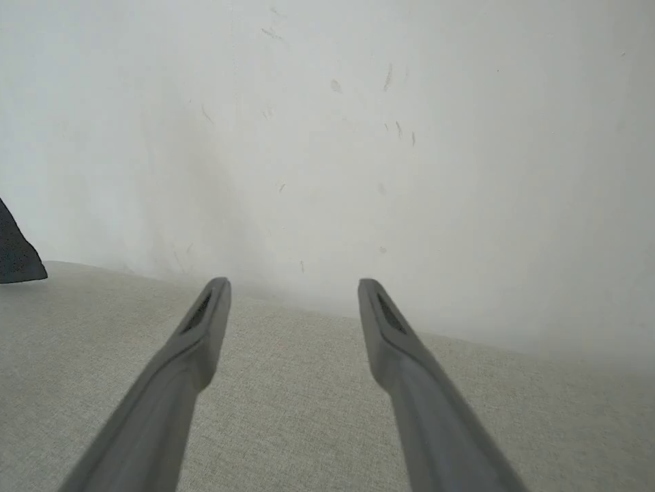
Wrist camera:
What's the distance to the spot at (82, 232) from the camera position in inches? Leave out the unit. 26.9
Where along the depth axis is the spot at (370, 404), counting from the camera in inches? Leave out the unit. 10.7
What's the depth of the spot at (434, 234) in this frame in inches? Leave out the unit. 17.5
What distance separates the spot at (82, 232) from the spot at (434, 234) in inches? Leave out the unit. 28.0
